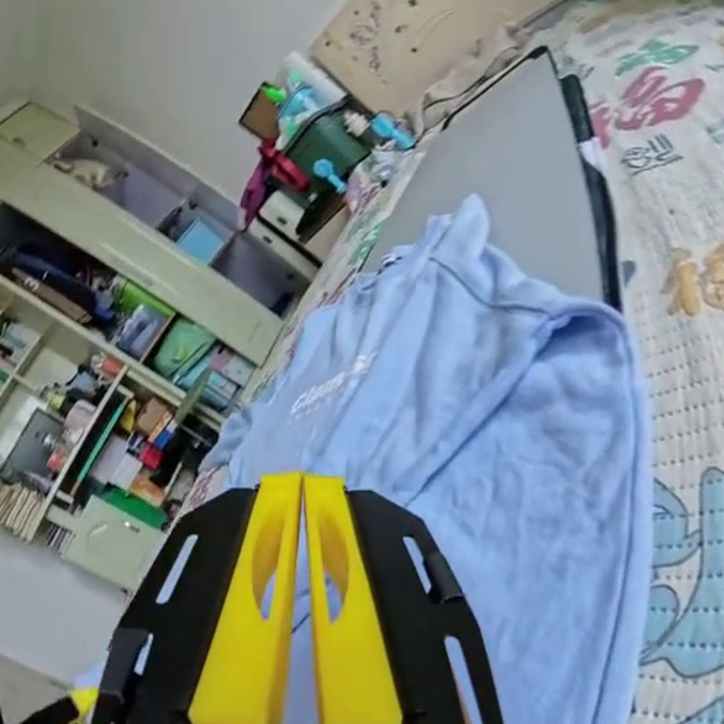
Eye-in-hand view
Seen from the camera, point (196, 297) lies at a depth of 4.39 meters.
Measured from the camera, point (164, 416) is 3.99 meters away.
Comparing how far point (510, 540) and point (591, 534) are from the camera, the nearer is point (591, 534).
The distance from point (443, 184) to point (591, 534) is 1.27 meters.
The distance between the lens and point (29, 451) is 3.26 meters.
